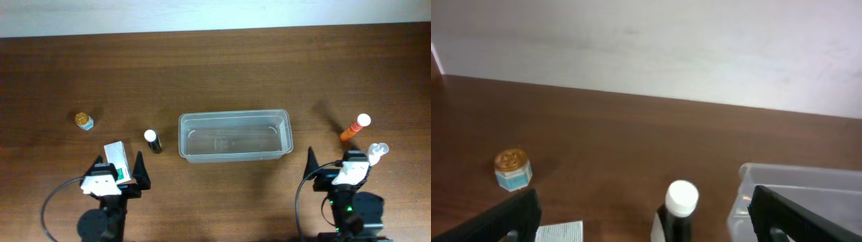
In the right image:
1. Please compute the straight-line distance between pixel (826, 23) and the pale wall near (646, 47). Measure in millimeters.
451 mm
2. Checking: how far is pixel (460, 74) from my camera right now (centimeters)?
61.0 cm
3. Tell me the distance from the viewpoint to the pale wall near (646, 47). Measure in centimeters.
57.0 cm
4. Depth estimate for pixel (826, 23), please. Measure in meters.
0.538 m
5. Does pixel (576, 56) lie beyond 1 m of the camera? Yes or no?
No
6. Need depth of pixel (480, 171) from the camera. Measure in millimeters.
338 mm
